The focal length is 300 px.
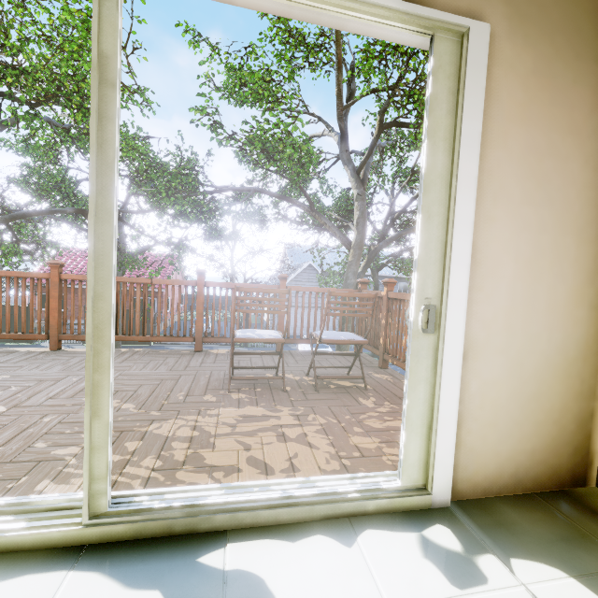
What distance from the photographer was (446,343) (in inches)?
52.1

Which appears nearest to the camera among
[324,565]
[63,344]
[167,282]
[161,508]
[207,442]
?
[324,565]

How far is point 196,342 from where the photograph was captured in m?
4.00

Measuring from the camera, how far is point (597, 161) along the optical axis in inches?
57.6

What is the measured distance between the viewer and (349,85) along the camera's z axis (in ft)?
32.7

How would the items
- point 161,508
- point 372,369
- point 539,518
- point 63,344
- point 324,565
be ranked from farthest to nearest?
point 63,344, point 372,369, point 539,518, point 161,508, point 324,565

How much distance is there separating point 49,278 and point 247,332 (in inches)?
109

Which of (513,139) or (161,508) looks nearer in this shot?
(161,508)

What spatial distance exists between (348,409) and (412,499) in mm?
1067

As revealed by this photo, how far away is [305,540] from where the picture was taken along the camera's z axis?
115 centimetres

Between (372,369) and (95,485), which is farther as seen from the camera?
(372,369)

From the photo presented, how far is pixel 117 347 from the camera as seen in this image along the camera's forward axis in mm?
17859

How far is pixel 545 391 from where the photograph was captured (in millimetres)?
1485

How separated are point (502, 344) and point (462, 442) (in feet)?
1.64

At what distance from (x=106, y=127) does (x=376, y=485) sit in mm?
1801

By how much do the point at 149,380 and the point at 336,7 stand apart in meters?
2.96

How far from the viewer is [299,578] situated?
1.00 metres

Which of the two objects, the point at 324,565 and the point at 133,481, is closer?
the point at 324,565

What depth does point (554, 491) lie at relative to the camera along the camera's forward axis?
152 centimetres

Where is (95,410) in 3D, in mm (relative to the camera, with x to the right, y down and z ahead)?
(-739, 406, 1088)

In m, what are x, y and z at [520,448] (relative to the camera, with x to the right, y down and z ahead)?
(1.10, 0.74, 1.48)

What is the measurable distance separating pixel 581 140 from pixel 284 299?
2.02 metres

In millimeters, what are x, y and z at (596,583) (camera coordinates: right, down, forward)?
(1039, 993, 1044)
